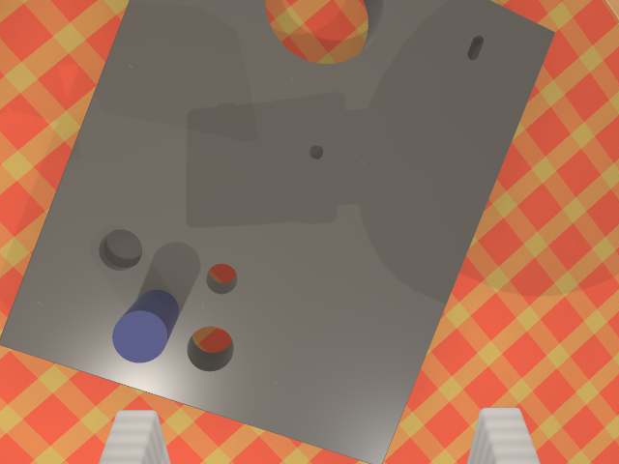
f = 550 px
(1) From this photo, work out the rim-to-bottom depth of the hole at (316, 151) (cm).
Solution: 0.3
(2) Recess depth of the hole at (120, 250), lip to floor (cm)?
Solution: 0.8
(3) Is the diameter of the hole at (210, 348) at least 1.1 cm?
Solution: Yep
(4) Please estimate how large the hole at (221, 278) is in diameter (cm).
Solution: 1.3
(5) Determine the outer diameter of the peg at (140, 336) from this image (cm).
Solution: 1.8
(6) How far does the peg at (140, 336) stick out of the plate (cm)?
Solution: 3.8
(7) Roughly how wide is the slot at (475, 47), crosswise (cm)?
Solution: 0.5
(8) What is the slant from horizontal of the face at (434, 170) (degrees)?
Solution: 0
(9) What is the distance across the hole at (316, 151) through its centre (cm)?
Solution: 0.6
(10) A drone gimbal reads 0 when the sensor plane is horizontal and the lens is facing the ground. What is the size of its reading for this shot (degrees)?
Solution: 9
